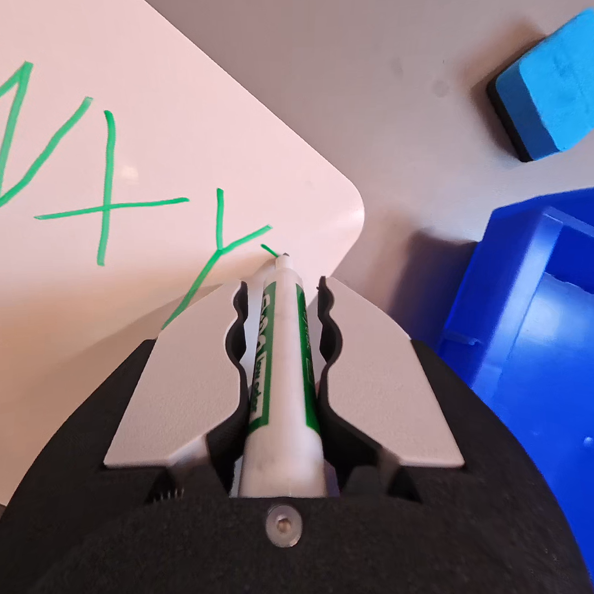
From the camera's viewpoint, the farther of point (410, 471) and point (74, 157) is point (74, 157).
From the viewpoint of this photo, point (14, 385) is 142 millimeters away.
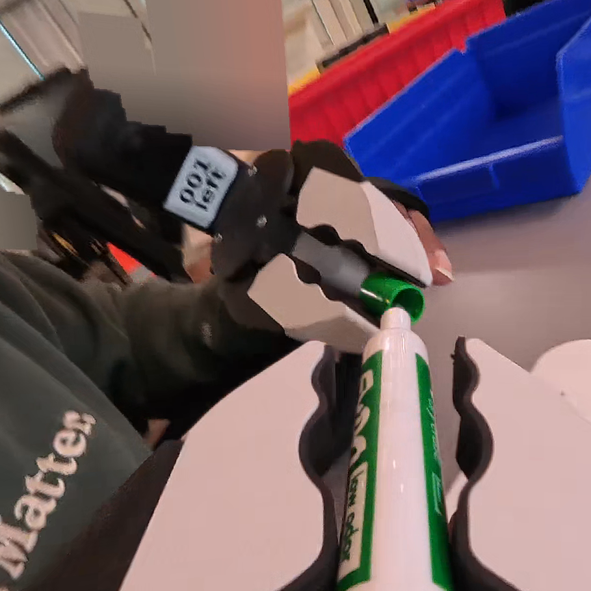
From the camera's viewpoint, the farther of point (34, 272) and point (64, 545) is point (34, 272).
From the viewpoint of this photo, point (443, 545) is 69 millimeters away.
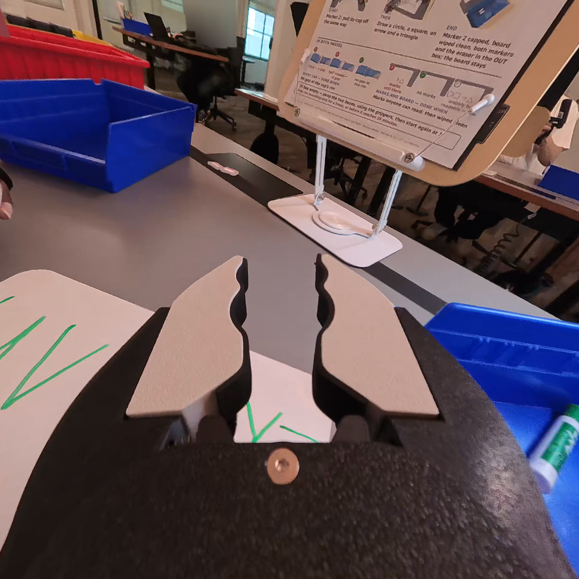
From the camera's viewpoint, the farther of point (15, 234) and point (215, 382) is point (15, 234).
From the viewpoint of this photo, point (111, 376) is 70 millimeters away.
